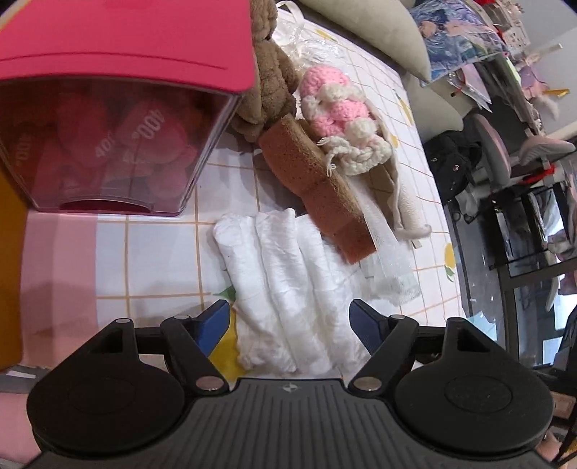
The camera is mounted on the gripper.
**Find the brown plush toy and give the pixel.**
[268, 79]

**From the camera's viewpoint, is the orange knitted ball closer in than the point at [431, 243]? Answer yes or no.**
no orange knitted ball visible

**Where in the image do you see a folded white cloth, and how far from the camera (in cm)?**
[288, 288], 17 centimeters

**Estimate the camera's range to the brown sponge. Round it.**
18 centimeters

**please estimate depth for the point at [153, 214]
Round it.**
16 centimeters

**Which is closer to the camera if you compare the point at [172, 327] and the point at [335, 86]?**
the point at [172, 327]

